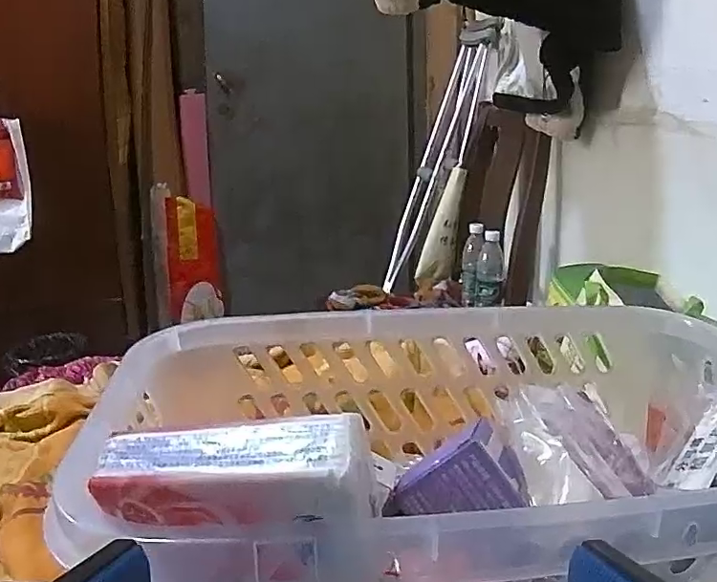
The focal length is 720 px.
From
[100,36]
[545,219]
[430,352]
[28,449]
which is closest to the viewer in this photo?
[430,352]

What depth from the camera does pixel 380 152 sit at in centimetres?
264.1

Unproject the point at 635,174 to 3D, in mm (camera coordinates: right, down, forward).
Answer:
(501, -223, 1228)

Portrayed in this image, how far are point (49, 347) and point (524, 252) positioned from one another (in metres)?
1.52

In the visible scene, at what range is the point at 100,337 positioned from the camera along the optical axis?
2265 millimetres

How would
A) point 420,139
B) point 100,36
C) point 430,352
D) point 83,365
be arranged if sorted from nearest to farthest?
point 430,352, point 83,365, point 100,36, point 420,139

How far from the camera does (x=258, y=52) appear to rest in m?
2.45

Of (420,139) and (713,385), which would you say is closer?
(713,385)

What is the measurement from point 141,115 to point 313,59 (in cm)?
63.7

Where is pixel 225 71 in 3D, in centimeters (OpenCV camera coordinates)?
(-46.8, -79.1, 243.6)

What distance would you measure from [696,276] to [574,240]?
42.3cm

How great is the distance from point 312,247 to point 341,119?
0.49 m

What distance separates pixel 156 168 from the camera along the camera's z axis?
2.45 meters

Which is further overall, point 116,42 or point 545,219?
point 116,42

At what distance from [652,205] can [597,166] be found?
0.21 metres

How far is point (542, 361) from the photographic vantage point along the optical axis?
355 mm

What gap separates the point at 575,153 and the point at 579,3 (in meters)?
0.36

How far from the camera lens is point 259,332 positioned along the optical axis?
34.6 centimetres

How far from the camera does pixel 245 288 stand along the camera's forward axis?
262.5cm

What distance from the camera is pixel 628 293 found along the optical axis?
2.808ft

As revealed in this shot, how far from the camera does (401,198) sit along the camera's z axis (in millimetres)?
2701

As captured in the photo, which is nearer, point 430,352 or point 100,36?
point 430,352

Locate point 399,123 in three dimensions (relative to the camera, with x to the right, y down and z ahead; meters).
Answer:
(0.151, -0.630, 2.635)
